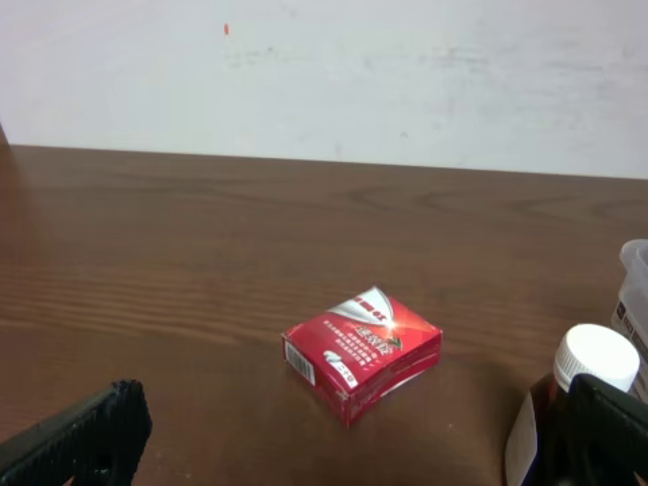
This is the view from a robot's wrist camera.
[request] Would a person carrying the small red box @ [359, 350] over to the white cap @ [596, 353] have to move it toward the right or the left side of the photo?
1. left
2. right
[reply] 2.
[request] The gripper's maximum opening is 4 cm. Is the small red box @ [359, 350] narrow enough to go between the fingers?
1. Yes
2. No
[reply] 2.
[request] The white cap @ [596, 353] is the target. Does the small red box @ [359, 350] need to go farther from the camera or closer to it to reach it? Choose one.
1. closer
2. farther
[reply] 1.
